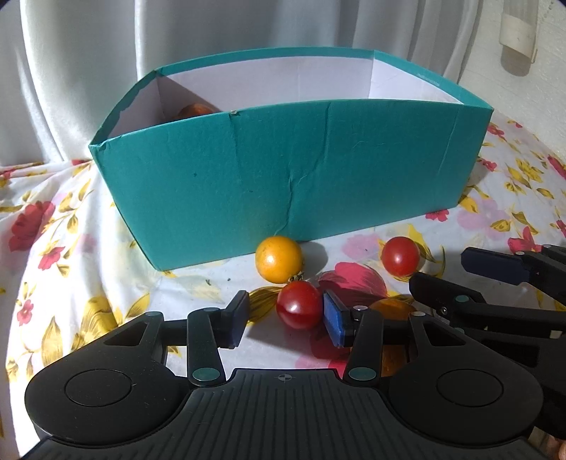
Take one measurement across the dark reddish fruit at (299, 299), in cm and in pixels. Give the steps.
Actual span ≈ 2.8 cm
Opposite edges: (299, 280), (299, 329)
Apparent span = 329 - 280 = 49 px
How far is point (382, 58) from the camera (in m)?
0.271
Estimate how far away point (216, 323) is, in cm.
9.8
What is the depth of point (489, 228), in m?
0.207
